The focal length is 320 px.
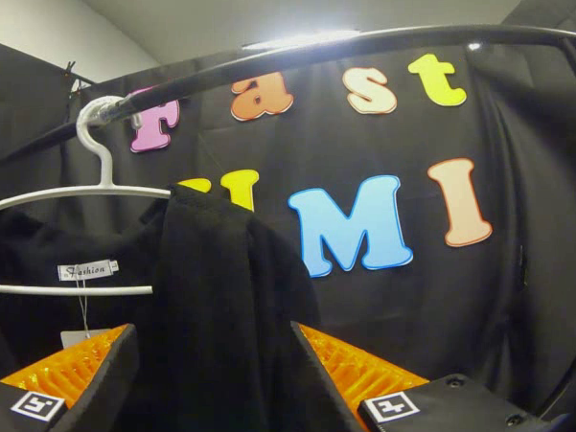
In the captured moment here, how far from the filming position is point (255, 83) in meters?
1.04

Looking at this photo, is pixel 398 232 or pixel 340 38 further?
pixel 398 232

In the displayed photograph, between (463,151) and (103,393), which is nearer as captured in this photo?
(103,393)

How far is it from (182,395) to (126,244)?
0.16 metres

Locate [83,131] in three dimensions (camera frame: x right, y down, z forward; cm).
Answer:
(-17.1, -8.2, 21.1)

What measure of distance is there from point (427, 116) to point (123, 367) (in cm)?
110.3

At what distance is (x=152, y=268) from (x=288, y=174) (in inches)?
30.13

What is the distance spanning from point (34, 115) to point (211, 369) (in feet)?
4.10

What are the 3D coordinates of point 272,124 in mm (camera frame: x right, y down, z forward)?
(-43, -352, 1002)

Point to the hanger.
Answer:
(104, 190)

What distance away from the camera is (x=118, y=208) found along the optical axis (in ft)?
3.07

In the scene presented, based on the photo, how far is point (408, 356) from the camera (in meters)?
0.82

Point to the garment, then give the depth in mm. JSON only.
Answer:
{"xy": [214, 345], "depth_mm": 216}

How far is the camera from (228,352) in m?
0.22

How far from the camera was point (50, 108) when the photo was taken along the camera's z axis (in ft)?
3.02

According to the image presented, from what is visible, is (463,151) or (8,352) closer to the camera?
(8,352)

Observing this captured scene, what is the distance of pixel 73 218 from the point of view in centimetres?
90.2

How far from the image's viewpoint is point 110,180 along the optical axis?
0.729ft

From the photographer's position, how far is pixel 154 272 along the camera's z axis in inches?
9.07
